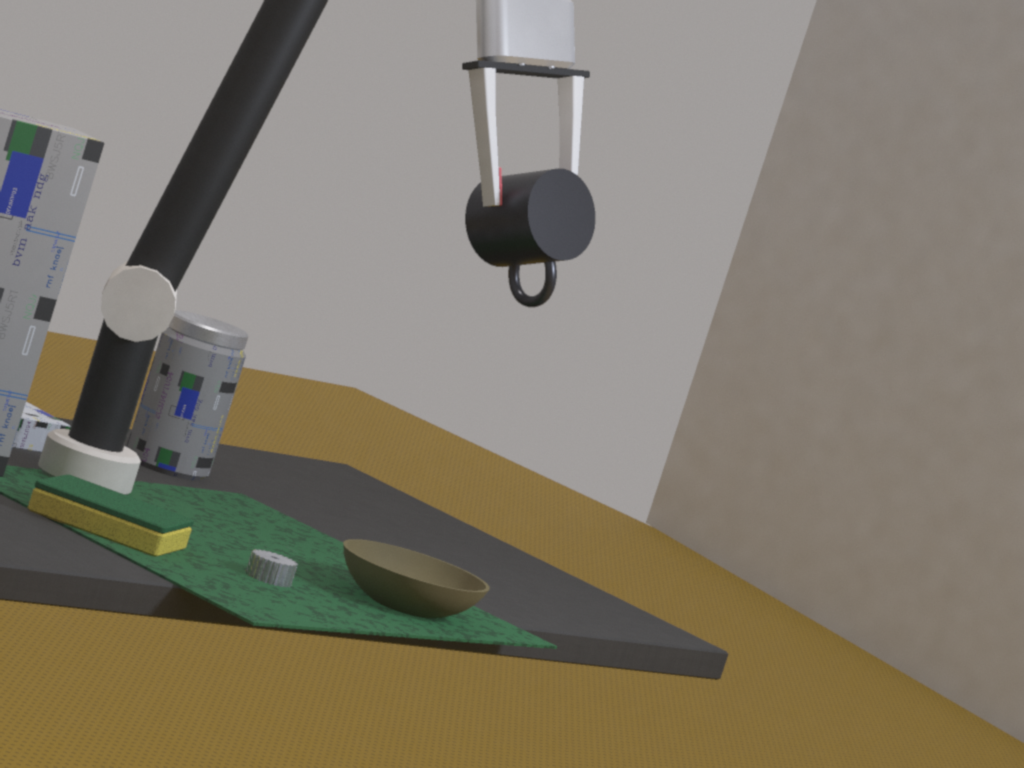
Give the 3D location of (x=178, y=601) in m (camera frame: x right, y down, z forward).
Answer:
(-0.256, 0.167, 2.668)

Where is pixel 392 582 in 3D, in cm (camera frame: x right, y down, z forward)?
(-9.6, 15.9, 279.1)

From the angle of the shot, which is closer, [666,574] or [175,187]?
[175,187]

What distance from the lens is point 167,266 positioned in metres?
2.903

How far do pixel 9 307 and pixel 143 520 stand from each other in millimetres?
222

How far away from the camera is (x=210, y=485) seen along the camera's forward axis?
314.0 centimetres

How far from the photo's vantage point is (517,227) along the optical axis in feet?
9.508

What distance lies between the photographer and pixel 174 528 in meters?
2.749

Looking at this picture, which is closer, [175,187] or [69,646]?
[175,187]

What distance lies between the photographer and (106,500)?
9.050 feet

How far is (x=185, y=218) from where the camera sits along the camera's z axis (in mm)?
2898

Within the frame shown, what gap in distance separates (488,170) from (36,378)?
4.968 meters

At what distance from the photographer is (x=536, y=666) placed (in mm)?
6336

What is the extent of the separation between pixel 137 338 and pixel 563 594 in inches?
19.68

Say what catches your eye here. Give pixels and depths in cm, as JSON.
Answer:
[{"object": "gear", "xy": [271, 568], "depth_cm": 276.8}, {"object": "bowl", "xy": [411, 580], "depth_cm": 278.6}]

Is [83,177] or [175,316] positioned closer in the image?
[83,177]

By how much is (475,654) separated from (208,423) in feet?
10.452

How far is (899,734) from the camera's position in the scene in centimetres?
681.1
